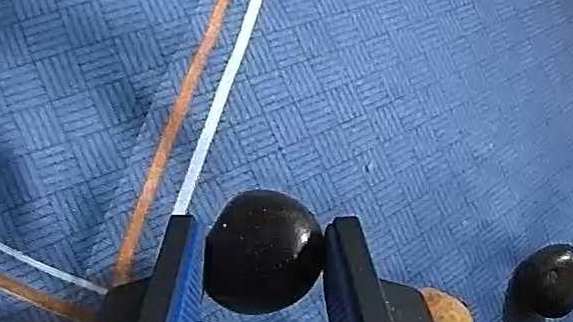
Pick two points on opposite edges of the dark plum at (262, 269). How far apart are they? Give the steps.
True span: about 2.7 cm
Endpoints: (259, 315), (269, 190)
Span in the image = sqrt((269 - 259)^2 + (315 - 190)^2) = 125 px
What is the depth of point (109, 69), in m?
0.158
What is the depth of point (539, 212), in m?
0.213
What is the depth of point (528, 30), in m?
0.235
